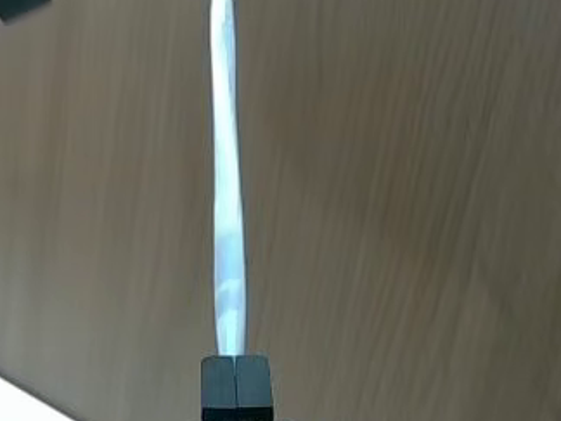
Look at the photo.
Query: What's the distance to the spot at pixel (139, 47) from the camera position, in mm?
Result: about 474 mm
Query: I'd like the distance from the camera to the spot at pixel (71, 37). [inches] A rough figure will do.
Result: about 20 in
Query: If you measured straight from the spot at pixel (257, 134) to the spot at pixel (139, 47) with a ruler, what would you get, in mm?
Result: about 115 mm
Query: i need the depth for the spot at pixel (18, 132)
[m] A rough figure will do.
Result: about 0.54 m
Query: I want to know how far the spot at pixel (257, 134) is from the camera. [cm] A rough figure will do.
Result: about 43 cm
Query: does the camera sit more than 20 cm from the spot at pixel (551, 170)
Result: yes
